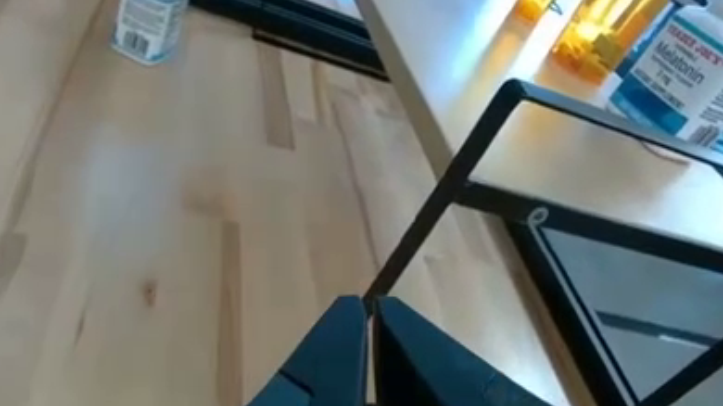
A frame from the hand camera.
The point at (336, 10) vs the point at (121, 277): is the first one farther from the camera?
Yep
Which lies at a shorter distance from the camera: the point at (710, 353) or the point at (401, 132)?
Pretty sure it's the point at (710, 353).
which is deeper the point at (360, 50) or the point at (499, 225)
The point at (360, 50) sits farther back.
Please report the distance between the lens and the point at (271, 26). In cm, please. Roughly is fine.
Depth: 59 centimetres.
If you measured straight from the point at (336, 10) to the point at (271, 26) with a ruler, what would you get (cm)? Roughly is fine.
Just about 9 centimetres.
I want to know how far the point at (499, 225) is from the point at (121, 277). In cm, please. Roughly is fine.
The distance is about 31 centimetres.
